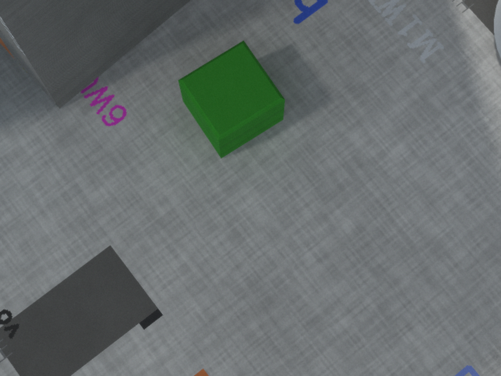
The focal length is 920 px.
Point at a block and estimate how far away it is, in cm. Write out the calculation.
Location: (232, 99)
Opposite edges: (209, 61), (256, 135)
Size in the image = sqrt((256 - 209)**2 + (135 - 61)**2) = 88 px
Physical size ~ 4.0 cm
Distance from the camera = focal length * physical size / size in the image = 920 * 4.0 / 88 = 41.8 cm
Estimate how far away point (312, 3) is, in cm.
42.6
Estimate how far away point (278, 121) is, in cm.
40.8
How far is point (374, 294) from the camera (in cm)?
39.4
